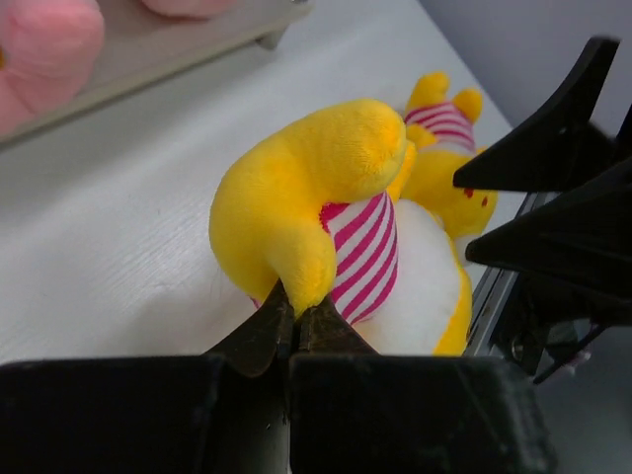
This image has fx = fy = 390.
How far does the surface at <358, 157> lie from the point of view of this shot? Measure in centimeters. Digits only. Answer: 12.9
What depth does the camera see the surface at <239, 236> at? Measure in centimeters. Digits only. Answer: 13.3
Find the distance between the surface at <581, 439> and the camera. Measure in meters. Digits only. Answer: 0.466
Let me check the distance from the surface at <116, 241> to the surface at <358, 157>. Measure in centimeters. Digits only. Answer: 21.2
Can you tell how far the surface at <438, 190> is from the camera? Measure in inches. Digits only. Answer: 14.7
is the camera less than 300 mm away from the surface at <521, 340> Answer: No.
